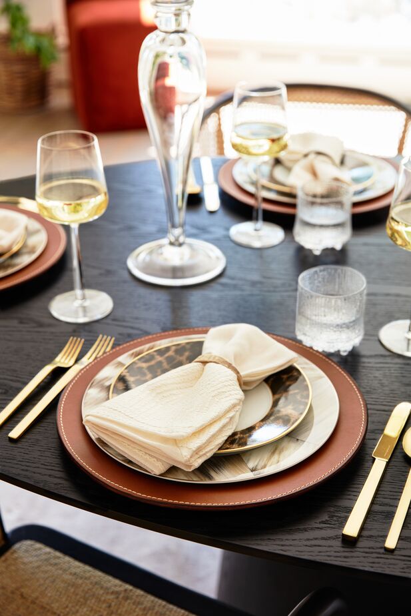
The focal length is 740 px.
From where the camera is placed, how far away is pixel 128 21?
4129 mm

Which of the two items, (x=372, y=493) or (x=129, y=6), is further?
(x=129, y=6)

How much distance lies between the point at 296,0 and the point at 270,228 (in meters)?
4.12

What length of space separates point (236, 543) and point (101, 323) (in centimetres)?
49

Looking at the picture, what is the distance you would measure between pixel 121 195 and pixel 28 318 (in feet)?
1.61

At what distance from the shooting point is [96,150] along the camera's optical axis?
109cm

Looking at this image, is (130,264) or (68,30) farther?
(68,30)

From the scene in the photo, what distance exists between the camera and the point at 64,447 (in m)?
0.84

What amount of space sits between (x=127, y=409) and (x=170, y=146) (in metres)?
0.55

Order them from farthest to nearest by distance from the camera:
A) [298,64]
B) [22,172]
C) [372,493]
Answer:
[298,64]
[22,172]
[372,493]

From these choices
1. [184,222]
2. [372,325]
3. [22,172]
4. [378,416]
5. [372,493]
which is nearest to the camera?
[372,493]

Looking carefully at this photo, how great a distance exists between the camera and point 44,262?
4.10ft

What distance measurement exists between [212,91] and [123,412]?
472 centimetres

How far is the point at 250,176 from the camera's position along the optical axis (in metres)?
1.51

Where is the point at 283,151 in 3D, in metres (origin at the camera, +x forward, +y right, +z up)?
(1.33, 0.14, 0.28)

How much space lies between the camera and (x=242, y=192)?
148 centimetres

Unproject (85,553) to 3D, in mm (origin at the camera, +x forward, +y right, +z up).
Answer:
(1146, -187, -382)

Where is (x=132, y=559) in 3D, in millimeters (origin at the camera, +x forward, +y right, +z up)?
(1783, -178, -609)

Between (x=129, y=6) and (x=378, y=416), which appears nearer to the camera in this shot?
(x=378, y=416)

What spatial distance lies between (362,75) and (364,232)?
3971 mm

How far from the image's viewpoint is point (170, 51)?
1147 mm

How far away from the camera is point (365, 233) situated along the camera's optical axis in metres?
1.37

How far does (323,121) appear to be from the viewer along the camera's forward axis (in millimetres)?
2131
